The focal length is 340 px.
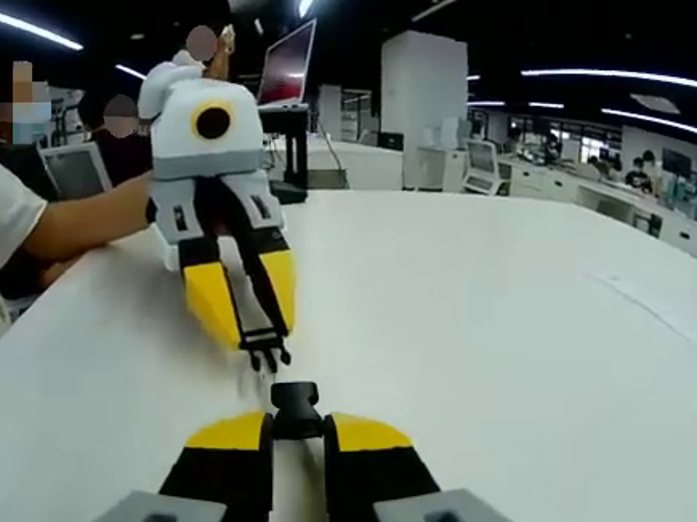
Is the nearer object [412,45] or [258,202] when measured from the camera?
[258,202]

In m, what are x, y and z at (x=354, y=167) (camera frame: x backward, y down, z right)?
(-2.110, -0.599, 0.050)

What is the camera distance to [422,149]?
14.836ft

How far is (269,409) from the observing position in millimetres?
144

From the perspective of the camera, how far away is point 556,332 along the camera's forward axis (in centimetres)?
21.4

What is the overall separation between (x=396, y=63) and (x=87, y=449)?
213.84 inches

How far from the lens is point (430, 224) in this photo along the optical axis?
0.462m

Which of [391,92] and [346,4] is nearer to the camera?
[346,4]

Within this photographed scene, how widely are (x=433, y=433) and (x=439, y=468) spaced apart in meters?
0.020

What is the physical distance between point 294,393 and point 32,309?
23.5 cm

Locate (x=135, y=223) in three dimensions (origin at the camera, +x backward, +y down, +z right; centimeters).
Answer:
(-30.8, -4.2, -22.5)

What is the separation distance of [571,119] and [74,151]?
600.8 centimetres

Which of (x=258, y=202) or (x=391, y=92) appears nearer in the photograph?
(x=258, y=202)

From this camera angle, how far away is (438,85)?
4.358 m

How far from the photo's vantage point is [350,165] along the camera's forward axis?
210.4cm

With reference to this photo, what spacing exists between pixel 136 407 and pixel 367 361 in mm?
125

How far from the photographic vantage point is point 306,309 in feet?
0.752

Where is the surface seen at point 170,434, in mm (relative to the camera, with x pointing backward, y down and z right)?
(-121, 78, -77)

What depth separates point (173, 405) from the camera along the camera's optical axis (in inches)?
5.37

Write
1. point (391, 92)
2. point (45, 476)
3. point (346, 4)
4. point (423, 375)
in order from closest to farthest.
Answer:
point (45, 476)
point (423, 375)
point (346, 4)
point (391, 92)

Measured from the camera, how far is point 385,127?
504.4 centimetres

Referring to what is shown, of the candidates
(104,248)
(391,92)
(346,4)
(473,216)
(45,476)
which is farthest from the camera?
(391,92)

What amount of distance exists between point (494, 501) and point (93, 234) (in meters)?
0.418
